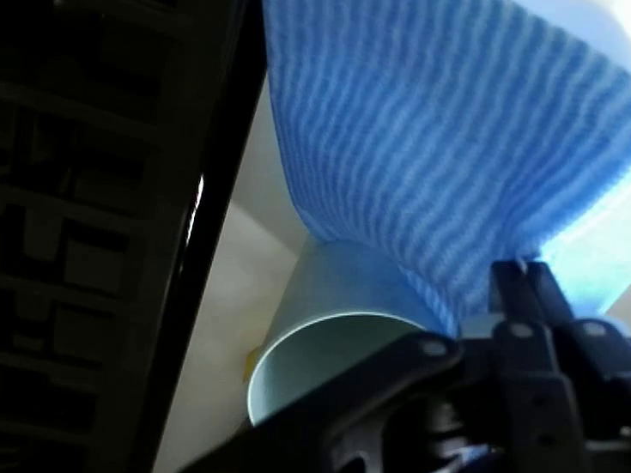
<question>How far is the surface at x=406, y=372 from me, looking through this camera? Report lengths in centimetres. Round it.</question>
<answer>11cm</answer>
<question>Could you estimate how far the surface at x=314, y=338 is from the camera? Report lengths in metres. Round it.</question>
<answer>0.31m</answer>
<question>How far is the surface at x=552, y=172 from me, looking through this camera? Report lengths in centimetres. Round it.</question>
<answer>16cm</answer>
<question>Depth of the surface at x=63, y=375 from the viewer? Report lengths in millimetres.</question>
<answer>380mm</answer>
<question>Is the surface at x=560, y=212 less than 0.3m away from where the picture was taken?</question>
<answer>yes</answer>
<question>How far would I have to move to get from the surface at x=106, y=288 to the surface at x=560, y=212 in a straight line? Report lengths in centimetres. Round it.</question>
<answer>28cm</answer>
